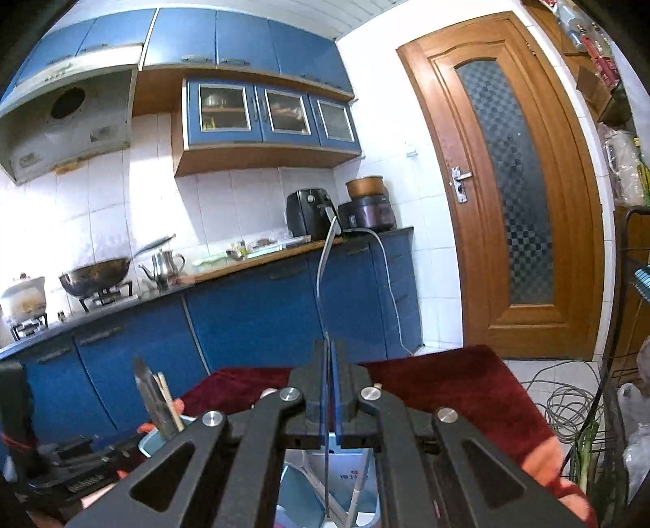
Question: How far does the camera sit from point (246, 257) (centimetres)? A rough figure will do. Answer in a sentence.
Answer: The range from the camera to point (246, 257) is 104 centimetres.

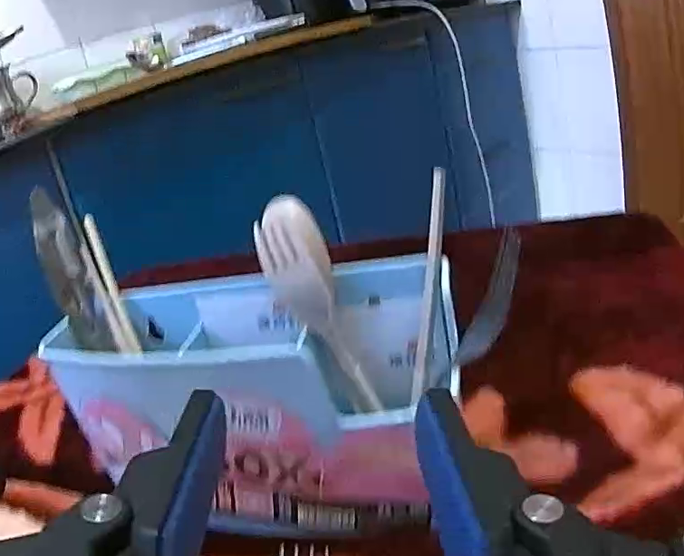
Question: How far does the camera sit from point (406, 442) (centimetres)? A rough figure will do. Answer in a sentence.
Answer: The range from the camera to point (406, 442) is 21 centimetres.

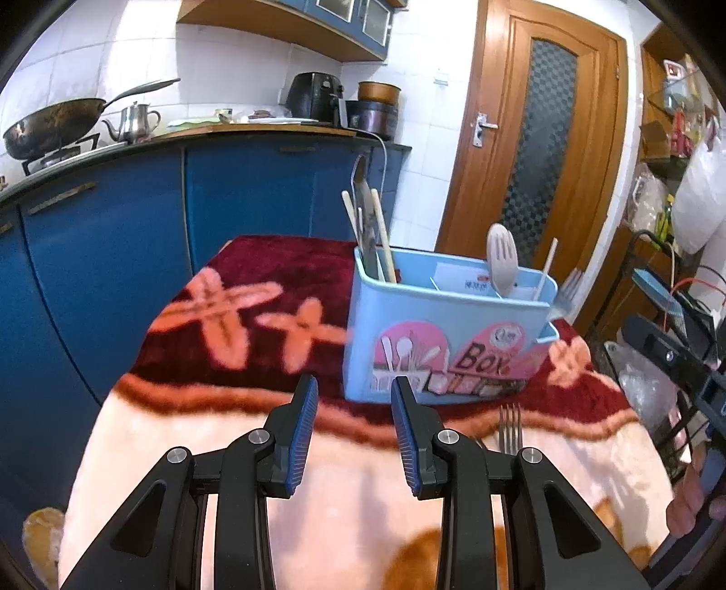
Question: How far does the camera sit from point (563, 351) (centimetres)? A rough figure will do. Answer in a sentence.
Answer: The range from the camera to point (563, 351) is 31 centimetres.

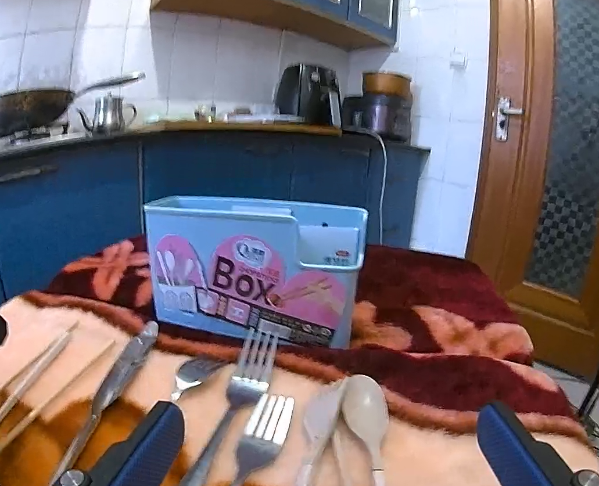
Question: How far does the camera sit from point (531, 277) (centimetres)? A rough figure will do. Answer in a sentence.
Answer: The range from the camera to point (531, 277) is 122 centimetres.

